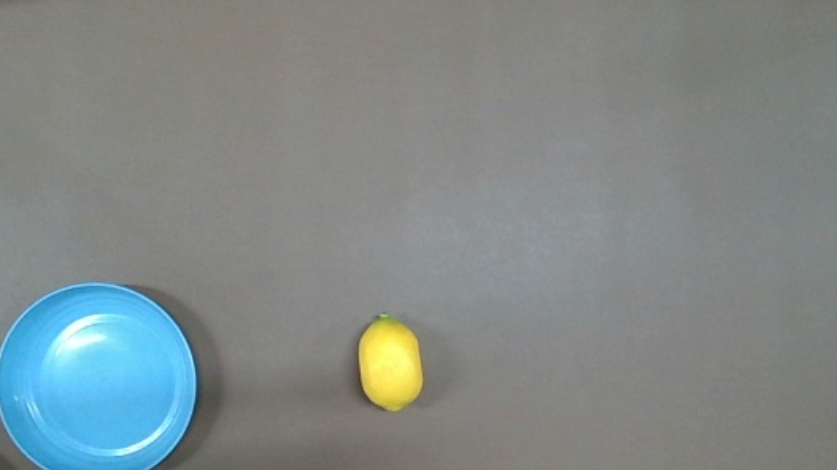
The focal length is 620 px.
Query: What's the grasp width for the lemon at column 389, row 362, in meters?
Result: Approx. 0.060 meters.
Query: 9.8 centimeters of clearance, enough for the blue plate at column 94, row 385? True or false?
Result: False.
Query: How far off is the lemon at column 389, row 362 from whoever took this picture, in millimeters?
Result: Approx. 563 millimeters.
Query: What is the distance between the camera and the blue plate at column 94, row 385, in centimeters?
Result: Approx. 61.4 centimeters.
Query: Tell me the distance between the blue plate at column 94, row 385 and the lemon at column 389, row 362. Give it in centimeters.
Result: Approx. 30.3 centimeters.
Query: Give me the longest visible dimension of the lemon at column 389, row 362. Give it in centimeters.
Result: Approx. 8.8 centimeters.
